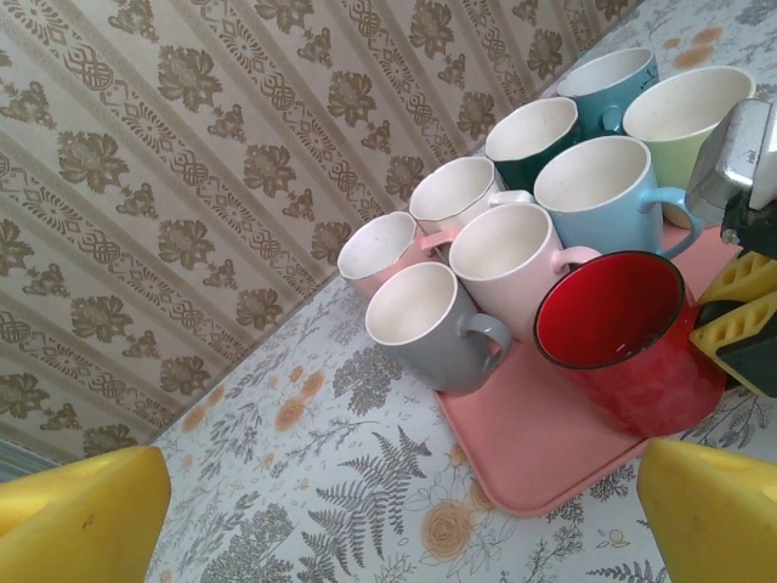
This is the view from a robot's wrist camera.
To carry the pale pink mug at [390, 243] over to the blue mug at [602, 90], should the arm head toward the right side of the frame?
Answer: yes
If tape were laid horizontally from the left edge of the picture, which would it reach using less tape, the blue mug at [602, 90] or the pale pink mug at [390, 243]?
Answer: the pale pink mug
With col = int(2 * x / width), which index would the pink tray at [536, 442] get, column 0 or column 1?
Answer: column 1
